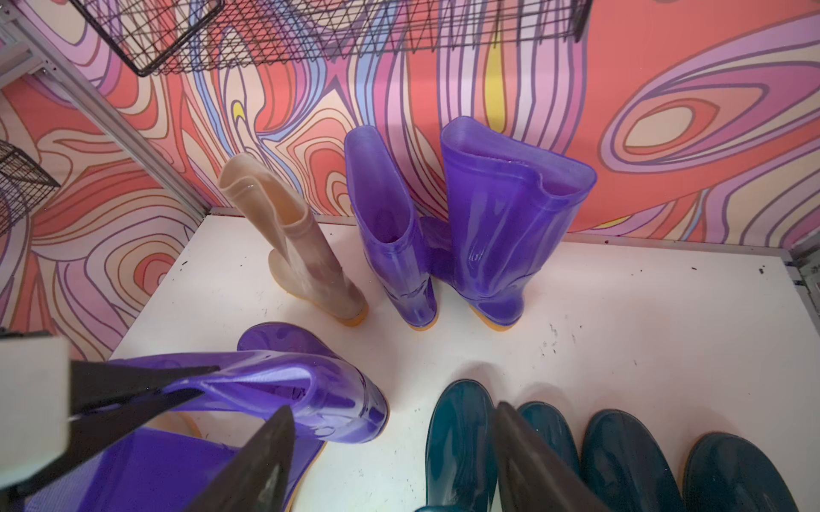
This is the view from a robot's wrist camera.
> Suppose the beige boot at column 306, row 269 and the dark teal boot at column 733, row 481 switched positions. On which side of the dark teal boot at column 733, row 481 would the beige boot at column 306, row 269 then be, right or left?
right
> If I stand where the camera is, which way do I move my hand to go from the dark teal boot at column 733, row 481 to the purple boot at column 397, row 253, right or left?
left
